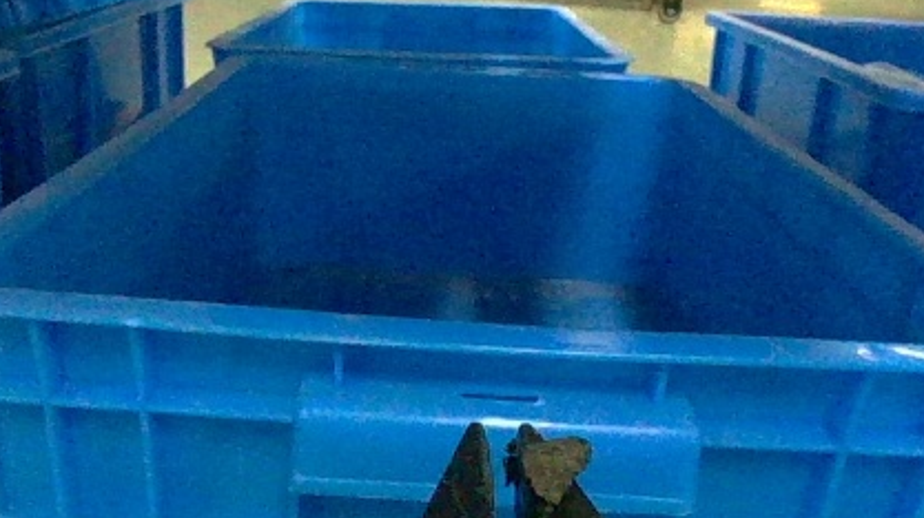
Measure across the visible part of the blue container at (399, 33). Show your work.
Real size ~ 32.3 cm
Edge pixels: (234, 29), (604, 38)
Apparent size = sqrt((604 - 234)**2 + (38 - 29)**2) = 370 px
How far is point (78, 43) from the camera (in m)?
0.73
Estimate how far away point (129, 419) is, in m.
0.24
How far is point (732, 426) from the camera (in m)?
0.23
